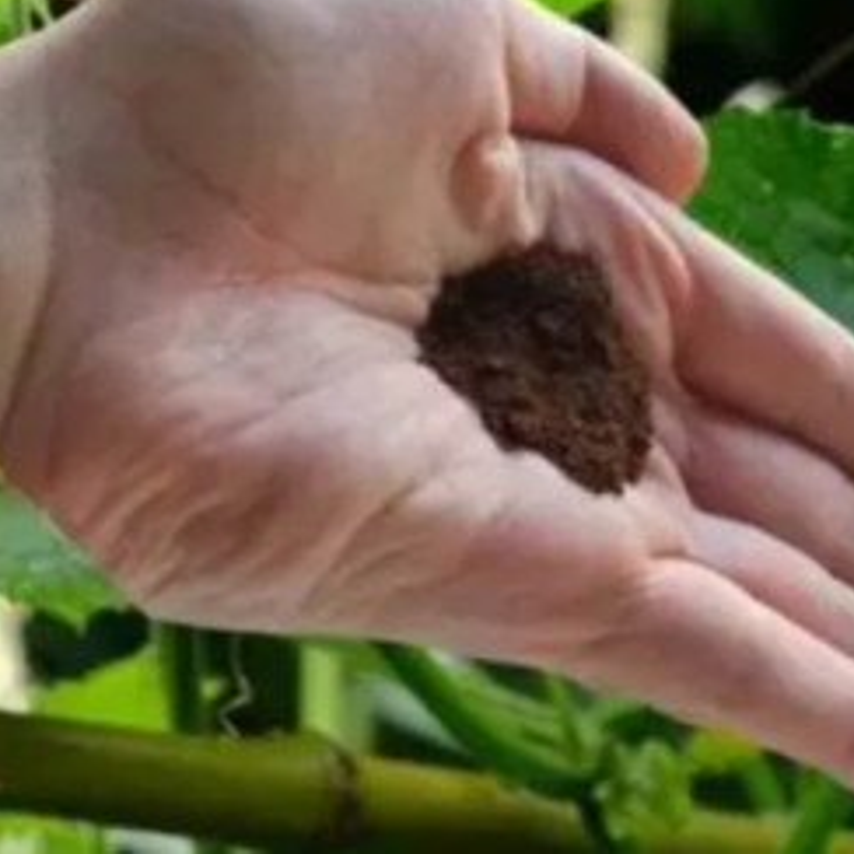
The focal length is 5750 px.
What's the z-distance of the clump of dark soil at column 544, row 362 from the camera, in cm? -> 82.8
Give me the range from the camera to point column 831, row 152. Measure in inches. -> 36.5
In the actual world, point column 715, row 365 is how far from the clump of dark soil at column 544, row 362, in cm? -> 4.1
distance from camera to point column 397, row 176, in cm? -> 81.2
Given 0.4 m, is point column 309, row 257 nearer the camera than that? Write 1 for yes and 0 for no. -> 0
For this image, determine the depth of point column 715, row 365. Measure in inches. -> 34.0
